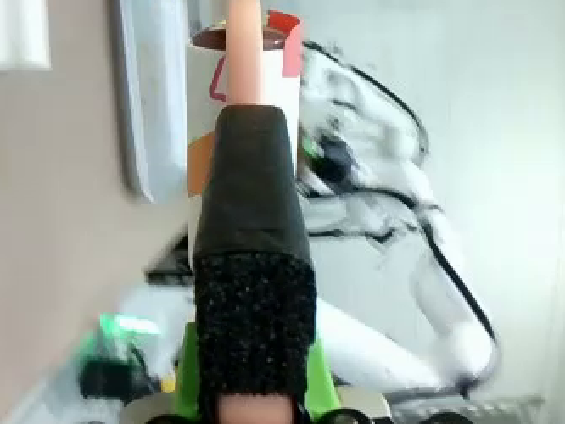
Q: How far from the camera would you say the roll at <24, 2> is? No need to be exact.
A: It's 0.43 meters away.
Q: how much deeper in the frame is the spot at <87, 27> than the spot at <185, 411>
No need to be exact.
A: Something like 0.61 meters.
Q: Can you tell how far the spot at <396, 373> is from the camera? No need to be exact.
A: 1.08 meters or so.
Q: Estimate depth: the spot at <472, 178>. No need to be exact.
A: 3.83 meters, roughly.
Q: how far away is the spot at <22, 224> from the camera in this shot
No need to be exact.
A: Close to 0.58 meters.
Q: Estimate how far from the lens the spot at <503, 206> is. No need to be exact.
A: The spot at <503, 206> sits about 3.83 meters away.
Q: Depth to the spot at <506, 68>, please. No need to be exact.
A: Depth: 3.66 meters.
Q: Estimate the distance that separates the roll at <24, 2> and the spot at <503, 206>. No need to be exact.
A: approx 3.77 meters
